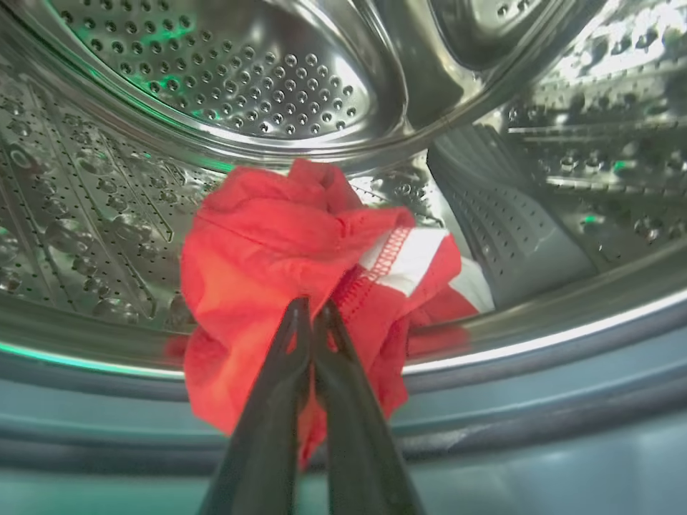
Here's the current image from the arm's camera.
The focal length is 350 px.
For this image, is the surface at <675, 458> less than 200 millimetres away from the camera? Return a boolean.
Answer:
true
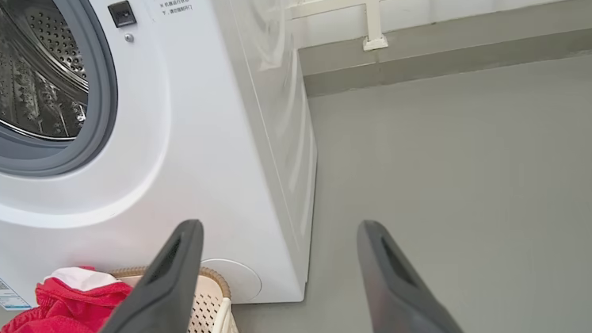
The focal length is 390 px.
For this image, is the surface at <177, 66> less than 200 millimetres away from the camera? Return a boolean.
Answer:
false
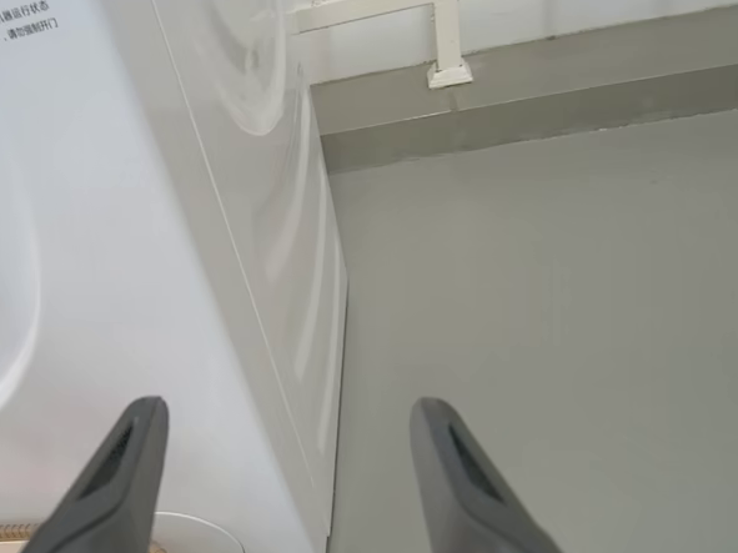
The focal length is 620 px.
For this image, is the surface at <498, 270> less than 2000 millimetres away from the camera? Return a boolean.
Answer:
true
